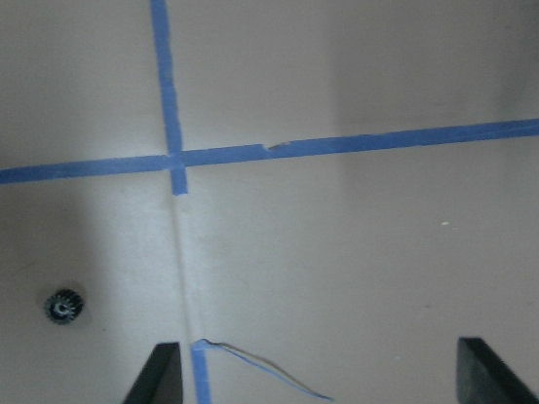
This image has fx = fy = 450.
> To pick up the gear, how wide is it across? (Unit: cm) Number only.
2.8
